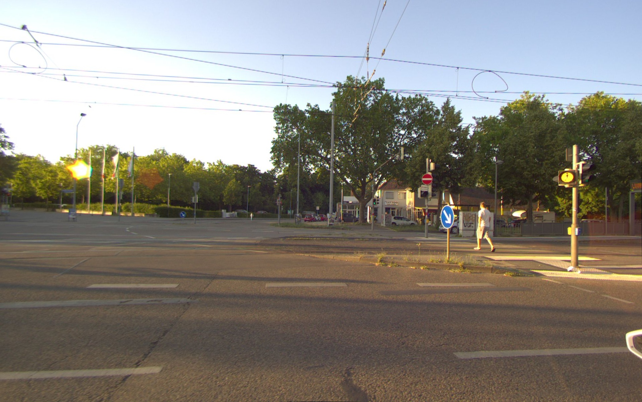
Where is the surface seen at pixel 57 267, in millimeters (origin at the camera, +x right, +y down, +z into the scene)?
(-5382, 1243, 6645)

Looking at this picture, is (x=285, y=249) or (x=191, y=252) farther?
(x=285, y=249)

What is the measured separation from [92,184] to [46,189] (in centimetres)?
1329

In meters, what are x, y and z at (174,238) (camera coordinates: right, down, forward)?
(-5.77, 1.29, 12.77)

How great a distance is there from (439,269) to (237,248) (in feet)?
19.3

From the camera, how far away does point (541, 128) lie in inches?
1298

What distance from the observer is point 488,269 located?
8.00m

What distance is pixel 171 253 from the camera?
8922mm

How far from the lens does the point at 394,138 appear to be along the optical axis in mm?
39786

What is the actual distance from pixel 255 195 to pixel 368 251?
214 feet

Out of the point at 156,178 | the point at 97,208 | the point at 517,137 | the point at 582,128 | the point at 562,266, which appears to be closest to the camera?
the point at 562,266

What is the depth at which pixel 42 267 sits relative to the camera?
264 inches

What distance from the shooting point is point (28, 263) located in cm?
697

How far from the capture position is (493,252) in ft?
36.1

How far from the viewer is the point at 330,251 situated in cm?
990

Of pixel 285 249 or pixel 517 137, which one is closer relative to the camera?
pixel 285 249

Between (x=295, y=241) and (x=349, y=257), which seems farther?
(x=295, y=241)

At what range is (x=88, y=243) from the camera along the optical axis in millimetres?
10561

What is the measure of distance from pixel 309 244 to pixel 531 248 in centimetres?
858

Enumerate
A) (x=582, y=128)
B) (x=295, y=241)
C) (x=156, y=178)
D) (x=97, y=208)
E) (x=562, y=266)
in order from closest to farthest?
(x=562, y=266) < (x=295, y=241) < (x=582, y=128) < (x=97, y=208) < (x=156, y=178)

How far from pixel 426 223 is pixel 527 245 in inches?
915

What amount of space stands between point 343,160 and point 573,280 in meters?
28.6

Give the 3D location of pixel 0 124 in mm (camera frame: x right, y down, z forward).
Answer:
(-43966, -10255, 44778)
